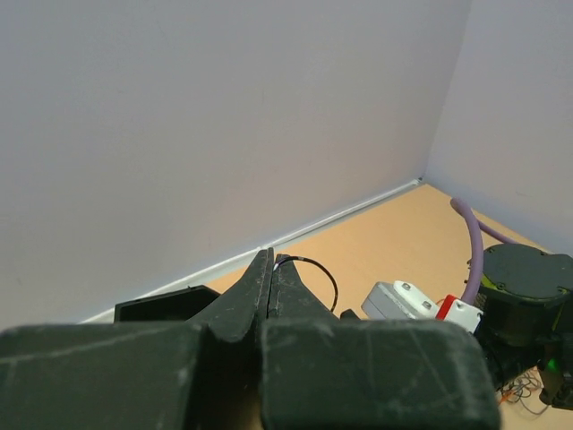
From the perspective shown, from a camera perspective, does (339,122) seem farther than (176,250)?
Yes

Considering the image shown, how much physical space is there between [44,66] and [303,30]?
37.8 cm

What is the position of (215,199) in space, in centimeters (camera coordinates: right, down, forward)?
(-13.8, -3.9, 65.5)

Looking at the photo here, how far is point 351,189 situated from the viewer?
2.860 feet

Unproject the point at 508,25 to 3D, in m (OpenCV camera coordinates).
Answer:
(0.458, -0.406, 0.724)

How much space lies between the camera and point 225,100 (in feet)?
1.843

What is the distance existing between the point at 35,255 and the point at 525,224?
3.267 feet

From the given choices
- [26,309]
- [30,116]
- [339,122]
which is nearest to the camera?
[30,116]

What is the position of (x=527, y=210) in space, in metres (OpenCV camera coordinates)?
(0.561, -0.021, 0.814)

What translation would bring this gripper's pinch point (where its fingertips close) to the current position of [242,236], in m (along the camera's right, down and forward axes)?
(-0.093, 0.018, 0.595)

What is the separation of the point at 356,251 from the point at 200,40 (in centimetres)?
51.2

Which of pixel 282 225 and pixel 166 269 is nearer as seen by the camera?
pixel 166 269

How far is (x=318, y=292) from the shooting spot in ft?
2.242

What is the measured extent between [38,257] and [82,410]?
614 millimetres

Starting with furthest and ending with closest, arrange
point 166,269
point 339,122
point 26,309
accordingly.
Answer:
point 339,122 → point 166,269 → point 26,309

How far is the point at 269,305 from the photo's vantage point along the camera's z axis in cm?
8.9

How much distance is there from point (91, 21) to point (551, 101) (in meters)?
0.824

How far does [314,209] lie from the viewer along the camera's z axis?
0.832 meters

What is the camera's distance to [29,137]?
43.7 centimetres

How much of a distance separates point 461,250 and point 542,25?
0.471 m

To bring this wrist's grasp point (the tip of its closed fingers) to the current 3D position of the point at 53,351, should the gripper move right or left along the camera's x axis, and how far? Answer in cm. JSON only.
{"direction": "left", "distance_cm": 1.6}

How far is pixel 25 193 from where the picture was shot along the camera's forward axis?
18.42 inches

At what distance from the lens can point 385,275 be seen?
2.357 feet

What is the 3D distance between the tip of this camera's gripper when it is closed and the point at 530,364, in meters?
0.257

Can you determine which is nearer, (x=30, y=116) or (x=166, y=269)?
(x=30, y=116)

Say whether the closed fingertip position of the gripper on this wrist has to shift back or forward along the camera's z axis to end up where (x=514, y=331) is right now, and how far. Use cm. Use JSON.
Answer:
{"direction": "forward", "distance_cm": 10.1}

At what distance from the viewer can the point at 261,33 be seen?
21.16 inches
